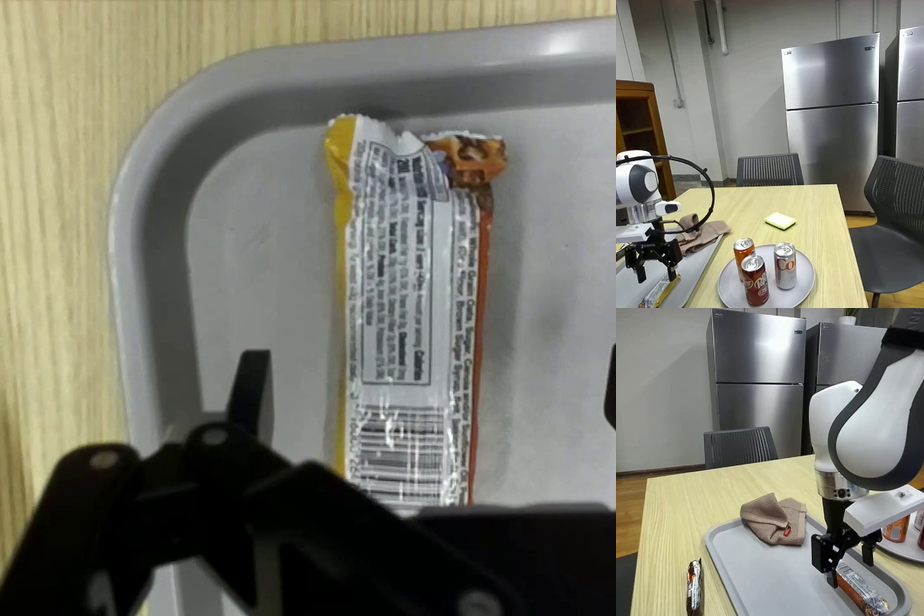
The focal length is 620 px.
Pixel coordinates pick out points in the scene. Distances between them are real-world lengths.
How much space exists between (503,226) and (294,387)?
8.4cm

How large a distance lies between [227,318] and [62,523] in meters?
0.116

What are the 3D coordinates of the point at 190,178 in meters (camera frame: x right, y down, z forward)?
(-0.036, -0.040, 0.193)

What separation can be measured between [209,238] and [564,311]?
11.3cm

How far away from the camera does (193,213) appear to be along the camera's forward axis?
0.198m

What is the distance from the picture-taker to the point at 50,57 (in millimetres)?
197

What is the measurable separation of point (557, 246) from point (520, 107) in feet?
0.141

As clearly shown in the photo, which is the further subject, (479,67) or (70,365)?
(70,365)

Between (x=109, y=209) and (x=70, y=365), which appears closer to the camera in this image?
(x=109, y=209)

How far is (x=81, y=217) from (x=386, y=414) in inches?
4.60

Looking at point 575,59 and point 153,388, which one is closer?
point 575,59

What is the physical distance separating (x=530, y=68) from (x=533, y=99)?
0.013 m

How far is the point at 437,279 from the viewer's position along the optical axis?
16.6cm

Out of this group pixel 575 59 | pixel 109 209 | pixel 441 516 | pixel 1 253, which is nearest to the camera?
pixel 441 516

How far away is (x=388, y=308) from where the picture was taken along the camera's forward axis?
16.9 cm

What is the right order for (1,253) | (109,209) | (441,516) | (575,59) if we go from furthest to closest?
(1,253) > (109,209) > (575,59) > (441,516)

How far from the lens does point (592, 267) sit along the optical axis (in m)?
0.188

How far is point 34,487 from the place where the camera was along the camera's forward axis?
8.85 inches

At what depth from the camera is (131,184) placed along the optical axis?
0.184m

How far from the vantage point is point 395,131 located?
0.615 feet

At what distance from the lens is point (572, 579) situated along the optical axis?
8.0 centimetres

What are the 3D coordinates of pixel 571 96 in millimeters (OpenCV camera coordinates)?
(76, -61, 178)

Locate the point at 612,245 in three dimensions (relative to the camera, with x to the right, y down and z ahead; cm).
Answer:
(9.2, -1.9, 18.6)
